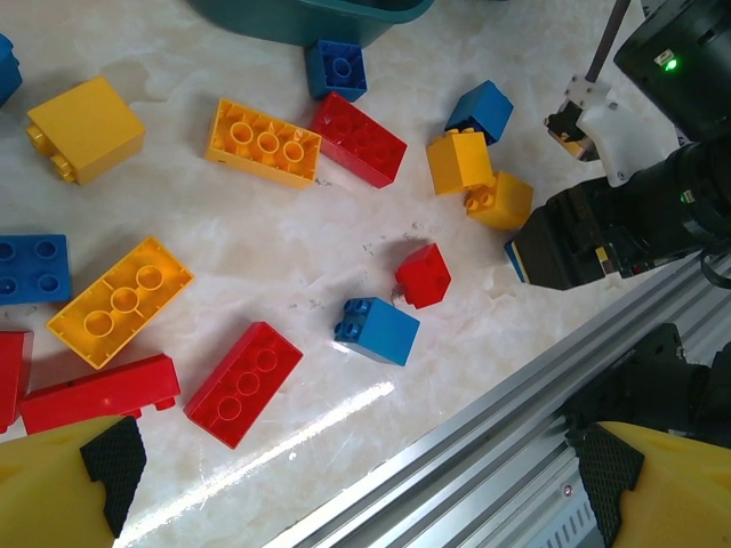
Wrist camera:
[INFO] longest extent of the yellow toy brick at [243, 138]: 6.3 cm
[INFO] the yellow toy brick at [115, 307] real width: 3.1 cm
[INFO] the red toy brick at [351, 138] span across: 3.6 cm
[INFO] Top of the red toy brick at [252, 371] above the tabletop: 2.3 cm
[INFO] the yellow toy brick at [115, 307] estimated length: 6.4 cm
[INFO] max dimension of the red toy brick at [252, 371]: 6.2 cm
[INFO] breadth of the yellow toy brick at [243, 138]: 3.5 cm
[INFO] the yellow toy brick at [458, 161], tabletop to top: 3.2 cm
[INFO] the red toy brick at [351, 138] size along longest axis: 6.5 cm
